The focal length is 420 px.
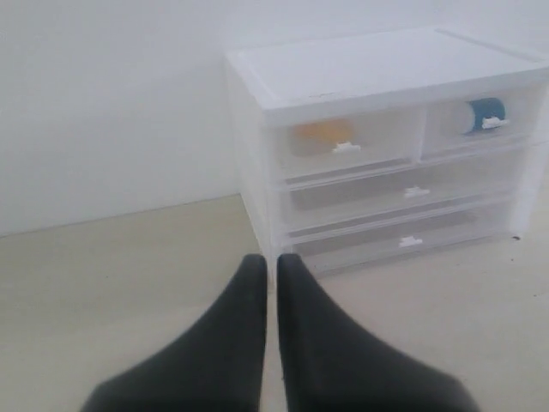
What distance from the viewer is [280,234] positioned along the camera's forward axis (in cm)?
47.7

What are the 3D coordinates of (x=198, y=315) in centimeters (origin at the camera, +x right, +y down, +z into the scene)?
(-8.5, 14.6, 48.2)

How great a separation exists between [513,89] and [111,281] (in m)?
0.53

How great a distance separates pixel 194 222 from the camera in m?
0.64

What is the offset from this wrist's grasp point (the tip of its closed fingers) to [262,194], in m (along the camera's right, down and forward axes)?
(-0.013, -0.024, 0.354)

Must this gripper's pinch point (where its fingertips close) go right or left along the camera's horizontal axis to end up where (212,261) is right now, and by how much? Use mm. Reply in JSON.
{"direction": "left", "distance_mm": 82}

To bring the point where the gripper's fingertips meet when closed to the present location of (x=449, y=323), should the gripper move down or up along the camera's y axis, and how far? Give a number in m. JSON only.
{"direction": "down", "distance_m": 0.112}

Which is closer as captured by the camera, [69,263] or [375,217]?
[375,217]

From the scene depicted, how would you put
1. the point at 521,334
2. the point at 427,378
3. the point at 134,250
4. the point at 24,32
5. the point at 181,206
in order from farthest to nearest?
the point at 181,206, the point at 134,250, the point at 24,32, the point at 521,334, the point at 427,378

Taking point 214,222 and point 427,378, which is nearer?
point 427,378

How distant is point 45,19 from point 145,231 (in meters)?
0.30

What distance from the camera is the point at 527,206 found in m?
0.55

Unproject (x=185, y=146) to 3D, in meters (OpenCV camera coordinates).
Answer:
(-0.132, -0.062, 0.639)

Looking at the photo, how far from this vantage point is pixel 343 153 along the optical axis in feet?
1.49

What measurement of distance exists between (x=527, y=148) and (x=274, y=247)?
1.063 feet

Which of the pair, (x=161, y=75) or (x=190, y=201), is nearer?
(x=161, y=75)

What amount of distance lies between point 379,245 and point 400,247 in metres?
0.03

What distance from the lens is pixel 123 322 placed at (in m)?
0.48

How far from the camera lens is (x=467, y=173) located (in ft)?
1.68

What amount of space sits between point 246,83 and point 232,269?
234 millimetres

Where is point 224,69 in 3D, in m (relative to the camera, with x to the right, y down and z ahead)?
(-0.069, -0.166, 0.600)

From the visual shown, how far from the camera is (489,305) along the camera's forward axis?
46.7 cm

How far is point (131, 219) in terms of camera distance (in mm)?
657

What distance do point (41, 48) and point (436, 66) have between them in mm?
478

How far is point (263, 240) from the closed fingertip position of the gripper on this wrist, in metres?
0.41

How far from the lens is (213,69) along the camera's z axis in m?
0.60

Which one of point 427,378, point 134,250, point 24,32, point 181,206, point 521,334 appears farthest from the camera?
point 181,206
